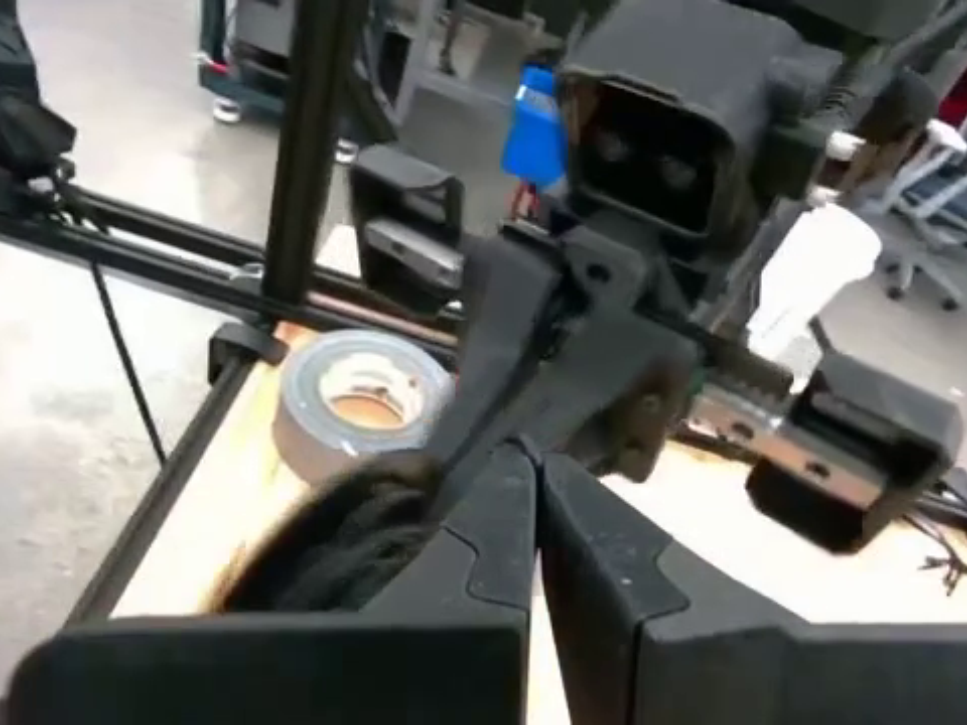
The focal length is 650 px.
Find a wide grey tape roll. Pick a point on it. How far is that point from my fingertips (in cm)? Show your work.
Where the fingertips would meet: pixel (537, 477), depth ≈ 10.9 cm
Wide grey tape roll: pixel (357, 363), depth ≈ 52.0 cm
Forward = object depth − fingertip depth = 52.0 − 10.9 = 41.1 cm
Right of the fingertips ≈ -10.3 cm
Down from the fingertips ≈ -2.0 cm
Straight-line distance = √(forward² + right² + down²) = √(41.1² + (-10.3)² + (-2.0)²) = 42.4 cm
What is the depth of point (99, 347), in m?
1.462
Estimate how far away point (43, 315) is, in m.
1.483
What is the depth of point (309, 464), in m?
0.463
